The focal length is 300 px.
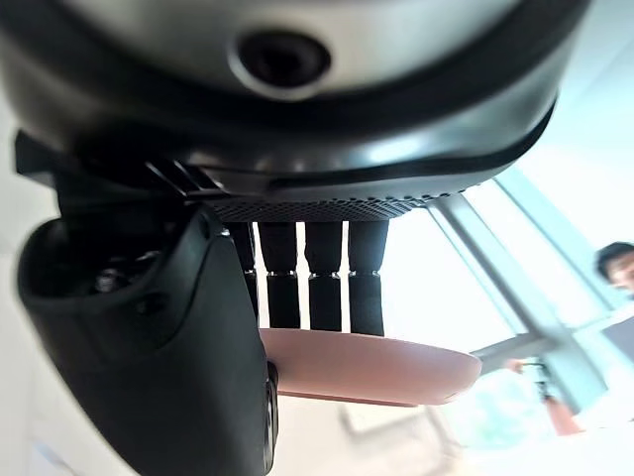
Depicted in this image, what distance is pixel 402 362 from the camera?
0.115 meters

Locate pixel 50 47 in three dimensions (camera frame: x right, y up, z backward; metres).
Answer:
(-0.035, 0.026, -0.038)

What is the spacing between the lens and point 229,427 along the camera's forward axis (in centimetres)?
6.5

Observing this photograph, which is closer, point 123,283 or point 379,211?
point 123,283

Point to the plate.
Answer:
(369, 367)

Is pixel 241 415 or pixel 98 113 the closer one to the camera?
pixel 98 113

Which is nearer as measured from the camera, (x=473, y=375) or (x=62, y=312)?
(x=62, y=312)

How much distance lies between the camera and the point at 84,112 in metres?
0.045

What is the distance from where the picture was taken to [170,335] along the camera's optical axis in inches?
2.00

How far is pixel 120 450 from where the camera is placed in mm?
57

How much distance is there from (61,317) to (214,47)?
0.148 feet

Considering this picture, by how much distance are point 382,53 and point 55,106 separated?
0.161 feet

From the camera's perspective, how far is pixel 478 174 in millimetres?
64

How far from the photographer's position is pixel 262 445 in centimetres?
7.7

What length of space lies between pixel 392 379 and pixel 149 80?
11.7cm

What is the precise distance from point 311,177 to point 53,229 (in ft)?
0.151

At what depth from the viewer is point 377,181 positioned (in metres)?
0.062

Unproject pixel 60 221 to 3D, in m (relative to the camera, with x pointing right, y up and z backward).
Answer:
(-0.044, 0.005, -0.052)
